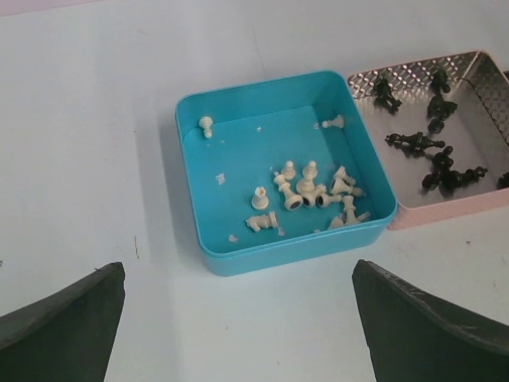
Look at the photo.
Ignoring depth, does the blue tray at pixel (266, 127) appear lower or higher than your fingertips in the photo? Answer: higher
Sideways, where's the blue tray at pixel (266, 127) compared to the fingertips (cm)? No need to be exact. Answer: right: 3
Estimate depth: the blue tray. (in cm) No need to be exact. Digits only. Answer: 46
